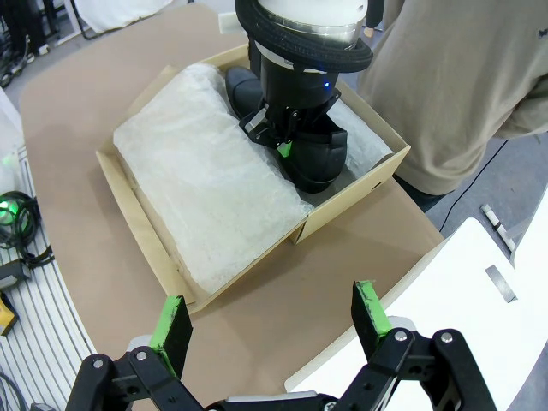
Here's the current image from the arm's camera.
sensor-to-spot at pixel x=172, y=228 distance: 46 cm
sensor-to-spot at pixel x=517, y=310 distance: 35 cm
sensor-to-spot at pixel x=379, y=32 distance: 231 cm
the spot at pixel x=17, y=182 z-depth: 61 cm
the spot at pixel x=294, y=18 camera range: 18 cm
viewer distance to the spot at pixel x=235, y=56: 51 cm
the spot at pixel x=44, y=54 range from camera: 191 cm
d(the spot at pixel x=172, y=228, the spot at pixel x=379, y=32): 268 cm
